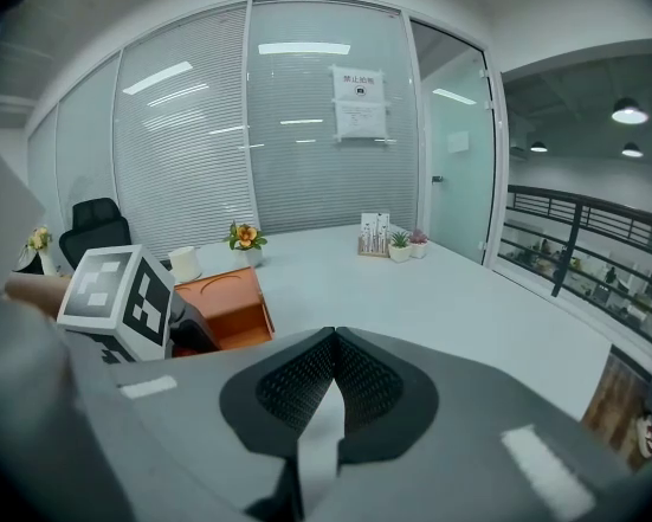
> Identify the one closer to the camera: the point at (265, 219) or the point at (336, 304).
point at (336, 304)
> Measure the straight-line distance from the point at (221, 105) to the point at (320, 211). (Unit: centimeters) No need to be exact.
86
> Tell me which of the point at (320, 211) and the point at (444, 153) is more distant from the lens.
point at (444, 153)
> Which of the point at (275, 217) and the point at (382, 269) is at the front, depth-wise?
point at (382, 269)
